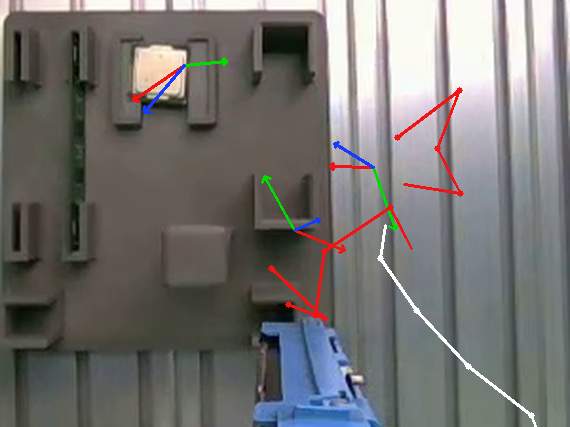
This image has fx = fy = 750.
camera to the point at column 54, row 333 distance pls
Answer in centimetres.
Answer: 46
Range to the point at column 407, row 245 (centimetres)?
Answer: 49
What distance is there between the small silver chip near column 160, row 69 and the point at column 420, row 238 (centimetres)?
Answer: 20
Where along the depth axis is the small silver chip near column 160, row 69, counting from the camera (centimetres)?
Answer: 46
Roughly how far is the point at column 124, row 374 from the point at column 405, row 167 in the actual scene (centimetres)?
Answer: 23
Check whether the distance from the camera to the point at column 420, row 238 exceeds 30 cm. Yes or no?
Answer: Yes.
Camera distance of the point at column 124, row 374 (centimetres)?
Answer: 48
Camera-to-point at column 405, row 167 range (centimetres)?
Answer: 49
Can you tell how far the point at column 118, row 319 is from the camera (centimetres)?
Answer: 48
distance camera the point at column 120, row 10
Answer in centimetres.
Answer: 48
